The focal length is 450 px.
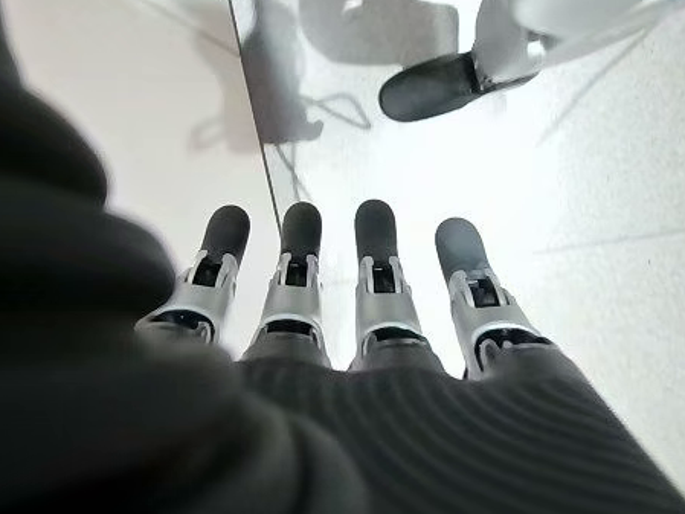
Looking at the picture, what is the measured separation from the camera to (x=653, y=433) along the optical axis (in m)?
0.57

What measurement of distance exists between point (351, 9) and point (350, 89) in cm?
8.6

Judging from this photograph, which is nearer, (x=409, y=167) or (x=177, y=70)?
(x=177, y=70)

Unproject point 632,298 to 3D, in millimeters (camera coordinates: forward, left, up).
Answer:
(543, -320, -44)

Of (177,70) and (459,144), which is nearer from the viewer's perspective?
(177,70)

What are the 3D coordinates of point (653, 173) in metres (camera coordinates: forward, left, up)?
(0.510, -0.328, 0.091)

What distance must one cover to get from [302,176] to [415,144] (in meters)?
0.14

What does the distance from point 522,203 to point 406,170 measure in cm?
13.3

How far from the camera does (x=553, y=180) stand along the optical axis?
20.50 inches

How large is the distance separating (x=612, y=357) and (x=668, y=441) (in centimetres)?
11.9

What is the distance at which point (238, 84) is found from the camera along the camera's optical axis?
1.409 ft

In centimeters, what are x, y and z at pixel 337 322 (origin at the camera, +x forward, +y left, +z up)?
(56.1, 0.7, -7.9)

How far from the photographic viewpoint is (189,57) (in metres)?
0.32

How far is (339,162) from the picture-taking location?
0.53m

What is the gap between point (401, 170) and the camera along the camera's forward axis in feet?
1.74

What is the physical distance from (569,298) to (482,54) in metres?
0.31

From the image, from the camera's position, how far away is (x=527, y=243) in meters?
0.54

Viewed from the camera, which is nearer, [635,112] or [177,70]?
[177,70]

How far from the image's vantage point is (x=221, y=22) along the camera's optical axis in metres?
0.41

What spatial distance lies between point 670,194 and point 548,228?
124mm

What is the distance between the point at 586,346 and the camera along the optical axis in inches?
22.00
